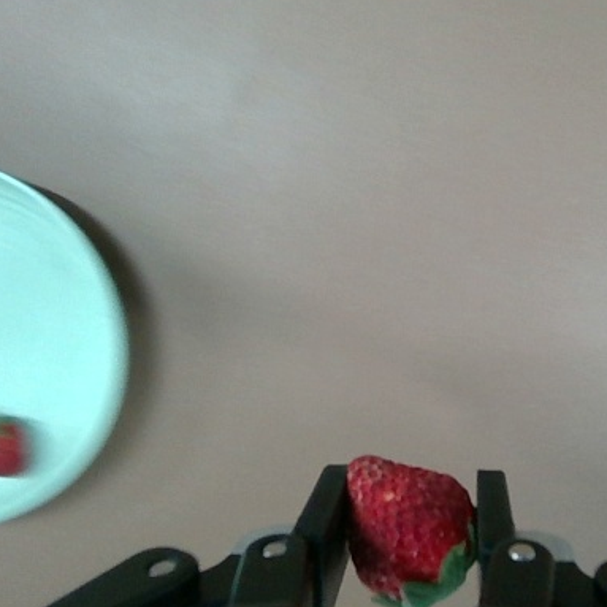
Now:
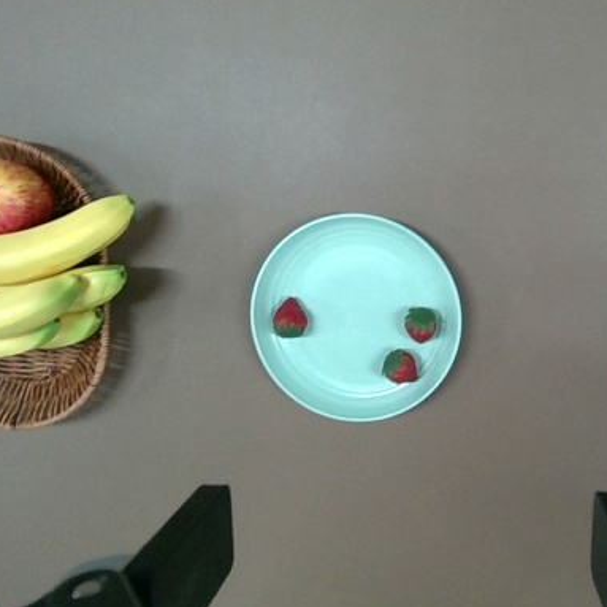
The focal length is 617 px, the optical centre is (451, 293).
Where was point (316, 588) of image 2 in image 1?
out of view
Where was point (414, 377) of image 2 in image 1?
[12, 471]
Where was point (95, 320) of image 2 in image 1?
out of view
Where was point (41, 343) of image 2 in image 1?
out of view
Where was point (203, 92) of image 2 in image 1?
out of view
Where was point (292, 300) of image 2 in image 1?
out of view
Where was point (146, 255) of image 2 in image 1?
out of view
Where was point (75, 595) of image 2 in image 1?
on the gripper
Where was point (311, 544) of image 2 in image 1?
out of view
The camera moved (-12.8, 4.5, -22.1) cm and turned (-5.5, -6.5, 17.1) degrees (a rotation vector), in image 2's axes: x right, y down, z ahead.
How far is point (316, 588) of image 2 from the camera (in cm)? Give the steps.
Same point in image 1: out of view, so can't triangulate
Depth by eye ≈ 65.1 cm
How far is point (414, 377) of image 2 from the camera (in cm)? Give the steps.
Same point in image 1: (12, 471)
Lens distortion: small
Without the rotation = (12, 471) rotated by (5.5, 6.5, -17.1) degrees = (175, 499)
Disparity in x = 175 - 414 = -239 px
Pixels from centre = 175 - 451 = -276 px
Depth = (focal length * move right - pixels from centre * move ahead) / disparity = (617 * (-12.8) - (-276) * (-22.1)) / (-239) = (-7897.6 - 6099.6) / (-239) = -13997.2 / (-239) = 58.6 cm
